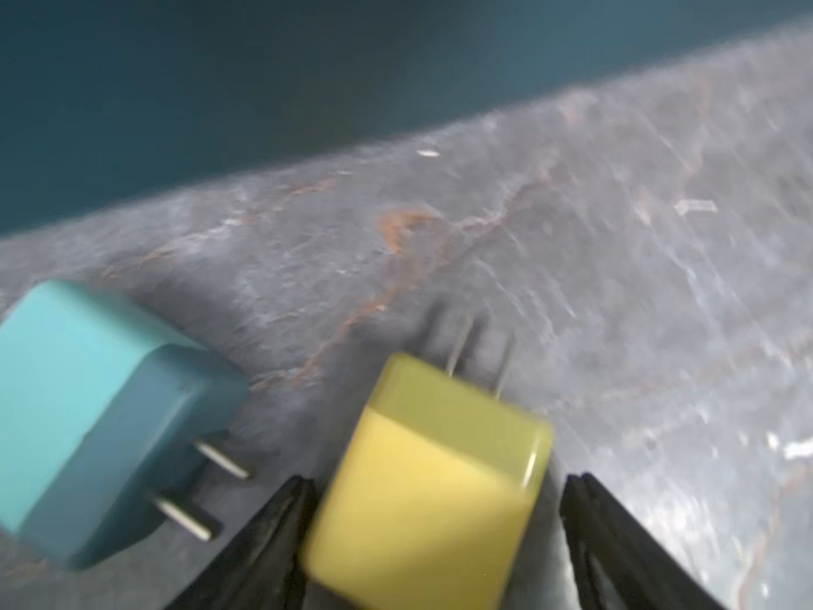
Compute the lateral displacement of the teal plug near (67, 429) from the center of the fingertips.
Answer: Left: 2.9 in
